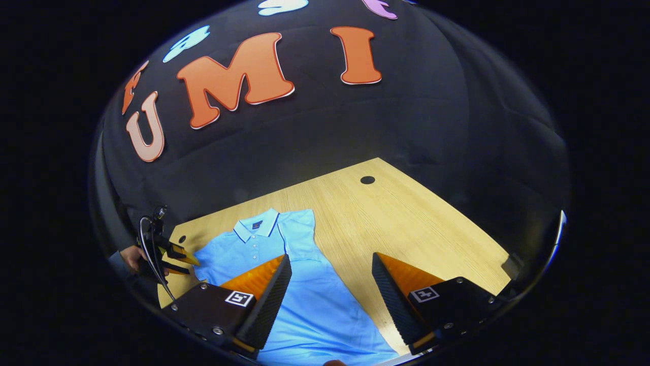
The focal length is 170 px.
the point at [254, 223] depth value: 18.9 in
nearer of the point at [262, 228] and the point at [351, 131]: the point at [262, 228]
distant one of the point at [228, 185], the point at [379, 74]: the point at [228, 185]
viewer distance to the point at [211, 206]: 22.3 in
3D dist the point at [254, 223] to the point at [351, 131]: 18.9 in
